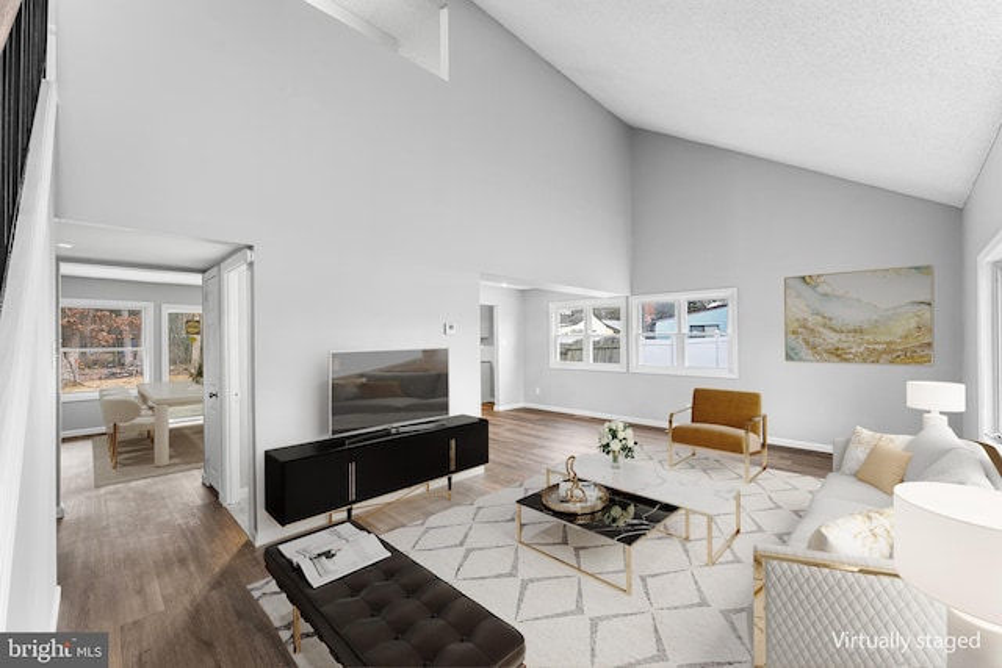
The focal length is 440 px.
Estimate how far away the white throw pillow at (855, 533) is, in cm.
169.4
